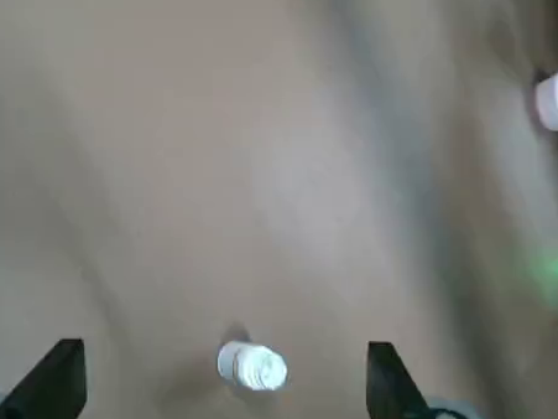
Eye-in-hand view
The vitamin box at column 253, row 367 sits 233 mm from the gripper's fingertips.
